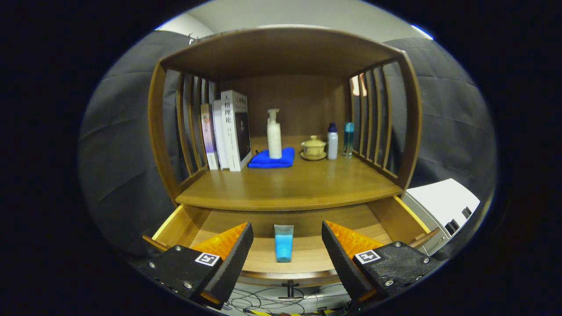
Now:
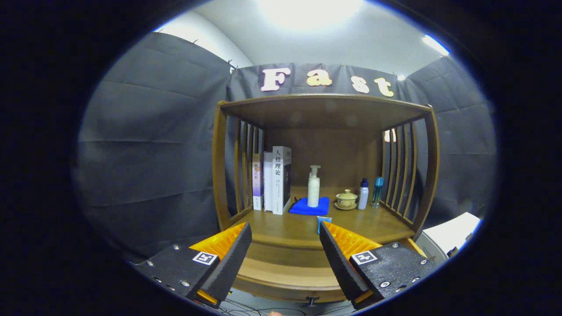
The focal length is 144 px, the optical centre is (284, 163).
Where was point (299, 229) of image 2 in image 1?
[263, 187]
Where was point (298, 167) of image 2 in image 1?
[257, 117]
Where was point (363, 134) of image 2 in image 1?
[328, 80]
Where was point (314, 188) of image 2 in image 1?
[274, 136]
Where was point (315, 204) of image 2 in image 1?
[278, 155]
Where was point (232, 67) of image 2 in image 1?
[191, 39]
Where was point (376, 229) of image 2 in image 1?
[353, 183]
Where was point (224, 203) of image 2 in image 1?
[169, 167]
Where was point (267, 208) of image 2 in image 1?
[223, 165]
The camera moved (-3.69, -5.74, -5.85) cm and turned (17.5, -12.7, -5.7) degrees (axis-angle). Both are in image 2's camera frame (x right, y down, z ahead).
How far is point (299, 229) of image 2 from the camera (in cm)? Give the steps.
Match in image 1: (263, 187)
Lens distortion: too large to triangulate
Depth by eye: about 36.3 cm
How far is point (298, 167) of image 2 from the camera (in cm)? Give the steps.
Match in image 1: (257, 117)
Lens distortion: too large to triangulate
Depth by eye: about 63.1 cm
